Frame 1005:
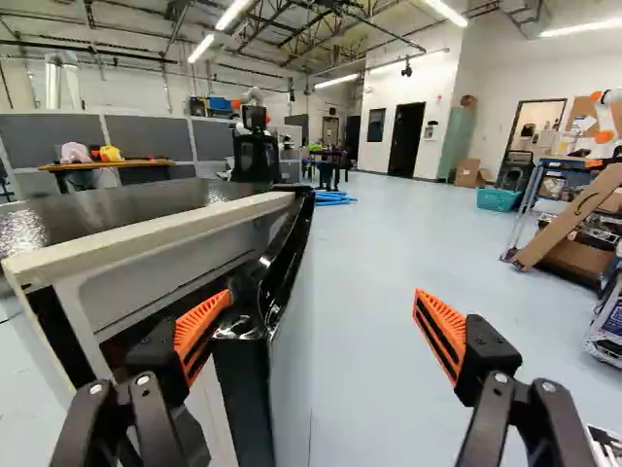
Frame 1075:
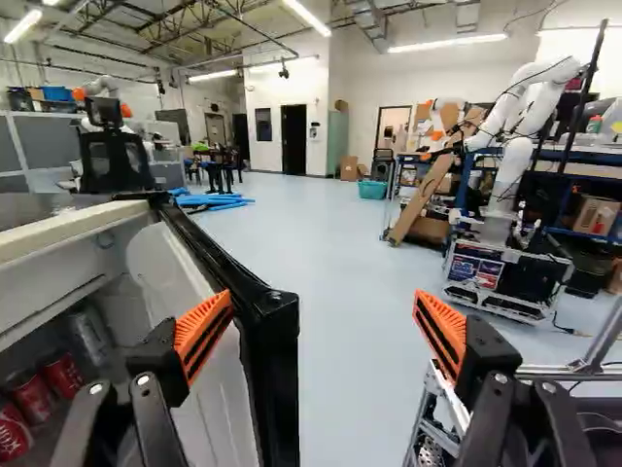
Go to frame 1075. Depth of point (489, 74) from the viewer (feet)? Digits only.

17.6

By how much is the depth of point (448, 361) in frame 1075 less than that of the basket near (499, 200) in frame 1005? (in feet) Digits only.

11.5

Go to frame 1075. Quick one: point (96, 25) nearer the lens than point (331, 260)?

No

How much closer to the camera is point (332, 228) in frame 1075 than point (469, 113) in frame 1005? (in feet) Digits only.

10.3

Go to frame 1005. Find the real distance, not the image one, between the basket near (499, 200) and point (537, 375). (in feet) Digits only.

11.3

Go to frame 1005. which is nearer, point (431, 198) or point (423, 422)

point (423, 422)

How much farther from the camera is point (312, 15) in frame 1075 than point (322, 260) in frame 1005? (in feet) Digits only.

8.8

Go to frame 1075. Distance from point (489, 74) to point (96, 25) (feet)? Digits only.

31.7

